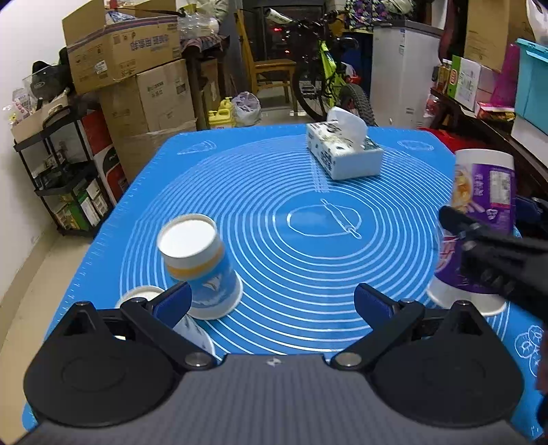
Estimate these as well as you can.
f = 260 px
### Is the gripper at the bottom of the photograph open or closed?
The gripper is open.

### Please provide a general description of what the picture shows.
A dark gripper faces a blue patterned table holding cups and a tissue box, with a blurred hand at the right and a cluttered room behind.

### What distance is the surface at column 347, row 267 from the camera at (cm)?
Around 26.6 cm.

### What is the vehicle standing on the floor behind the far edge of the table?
A bicycle

### Distance of the black shelf at pixel column 65, row 178 from the lens (cm)?
Around 76.5 cm.

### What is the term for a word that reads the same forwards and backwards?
A palindrome

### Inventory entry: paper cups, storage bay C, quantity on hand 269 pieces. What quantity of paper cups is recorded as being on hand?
269 pieces

